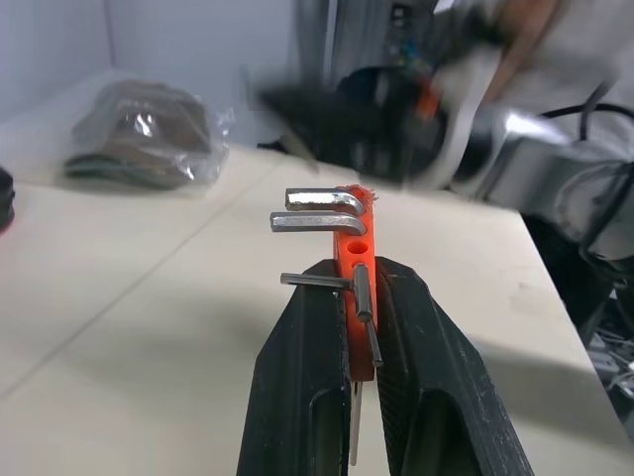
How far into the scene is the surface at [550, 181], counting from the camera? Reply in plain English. I'd estimate 22.4 cm.
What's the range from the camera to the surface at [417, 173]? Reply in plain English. It's roughly 18.7 cm from the lens.
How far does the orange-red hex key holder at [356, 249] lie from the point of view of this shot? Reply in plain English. It's 8.6 cm away.
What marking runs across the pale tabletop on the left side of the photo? A thin straight dark line
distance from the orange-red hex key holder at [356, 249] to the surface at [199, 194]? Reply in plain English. roughly 43.5 cm
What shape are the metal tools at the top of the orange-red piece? They are L-shaped, with a bend near one end.
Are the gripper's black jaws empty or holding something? Holding something
